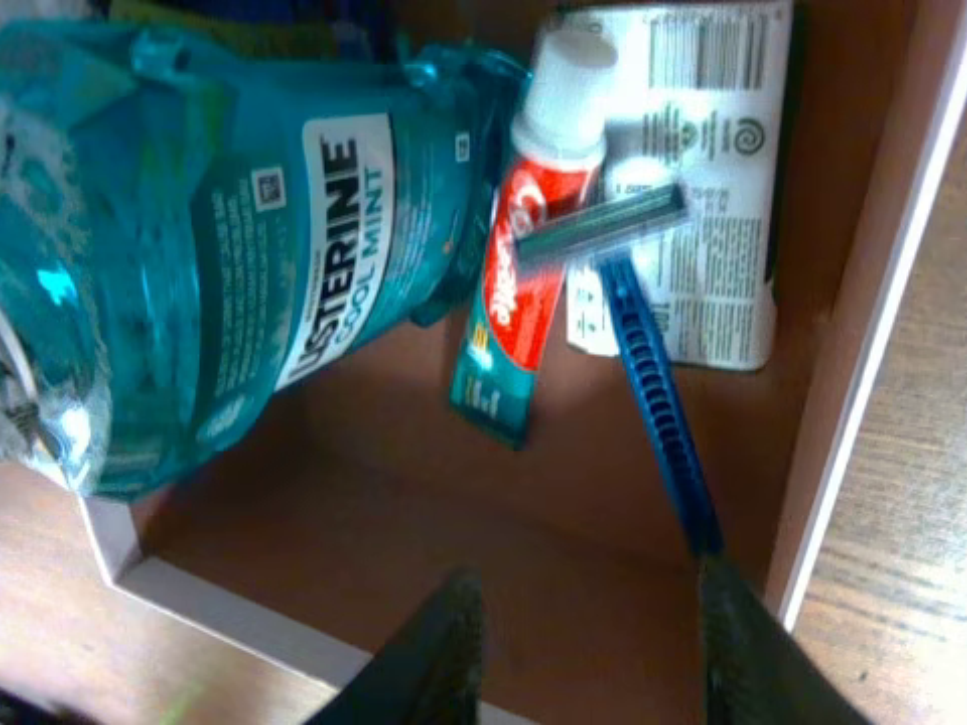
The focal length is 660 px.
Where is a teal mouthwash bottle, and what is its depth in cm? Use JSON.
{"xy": [212, 208], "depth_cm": 9.0}
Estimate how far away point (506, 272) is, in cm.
17.3
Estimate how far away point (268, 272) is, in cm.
10.3
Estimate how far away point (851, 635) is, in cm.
22.2
